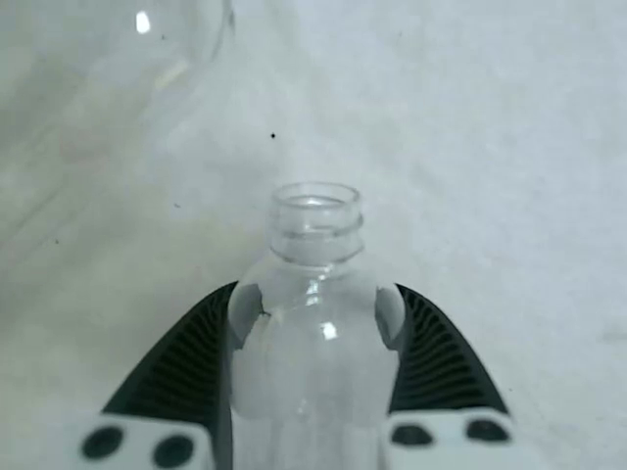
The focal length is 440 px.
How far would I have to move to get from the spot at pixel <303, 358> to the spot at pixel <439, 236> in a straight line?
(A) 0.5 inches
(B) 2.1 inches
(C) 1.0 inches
B
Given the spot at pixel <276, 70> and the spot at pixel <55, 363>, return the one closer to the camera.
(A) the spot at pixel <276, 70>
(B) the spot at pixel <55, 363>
A
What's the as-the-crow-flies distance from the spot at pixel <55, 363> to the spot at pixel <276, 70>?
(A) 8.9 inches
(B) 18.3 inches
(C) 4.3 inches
C
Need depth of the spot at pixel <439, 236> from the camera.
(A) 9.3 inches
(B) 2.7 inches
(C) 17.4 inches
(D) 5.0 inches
D
